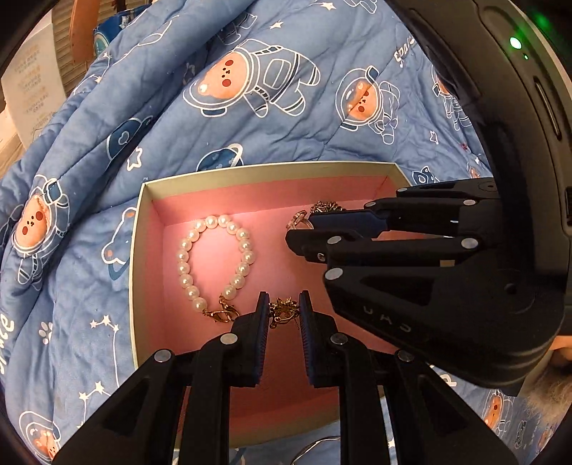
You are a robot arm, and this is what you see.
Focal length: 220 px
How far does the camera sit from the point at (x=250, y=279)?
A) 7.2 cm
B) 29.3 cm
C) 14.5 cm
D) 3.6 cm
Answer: C)
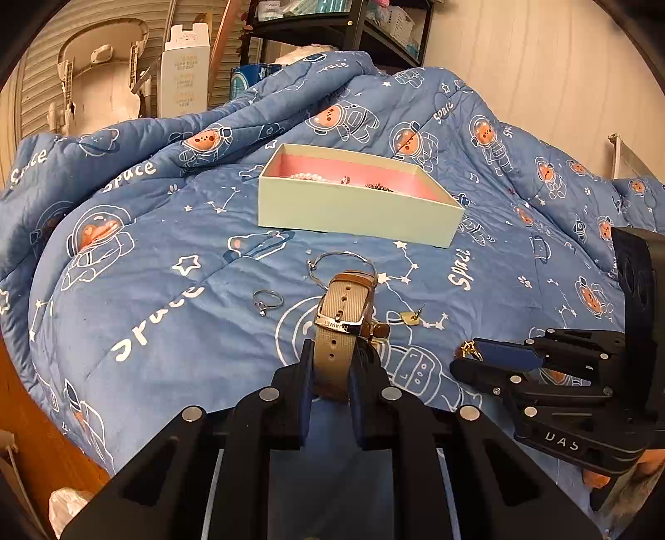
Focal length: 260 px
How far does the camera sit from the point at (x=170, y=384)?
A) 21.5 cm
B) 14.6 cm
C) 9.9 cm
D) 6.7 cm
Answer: C)
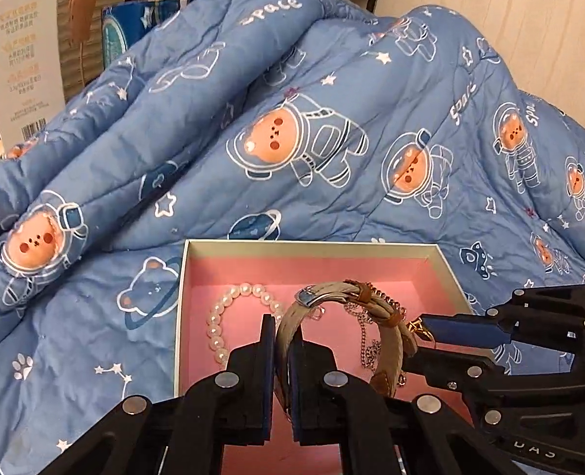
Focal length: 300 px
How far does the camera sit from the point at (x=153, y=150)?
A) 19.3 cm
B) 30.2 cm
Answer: A)
